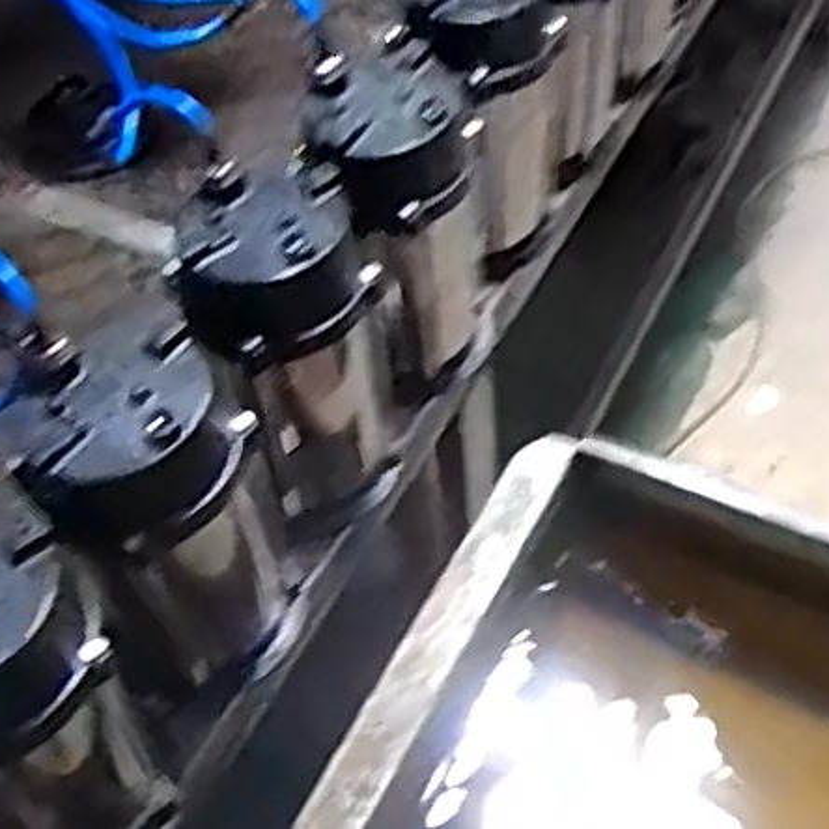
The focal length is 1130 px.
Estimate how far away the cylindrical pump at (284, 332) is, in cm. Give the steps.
Edge pixels: (207, 171), (388, 467)
Physical size ~ 24.4 cm
Size in the image = sqrt((388 - 207)**2 + (467 - 171)**2) = 347 px
Depth = focal length * physical size / size in the image = 1130 * 24.4 / 347 = 79.5 cm
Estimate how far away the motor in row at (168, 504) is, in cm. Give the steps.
Edge pixels: (61, 388), (281, 652)
Physical size ~ 21.5 cm
Size in the image = sqrt((281 - 61)**2 + (652 - 388)**2) = 344 px
Depth = focal length * physical size / size in the image = 1130 * 21.5 / 344 = 70.6 cm
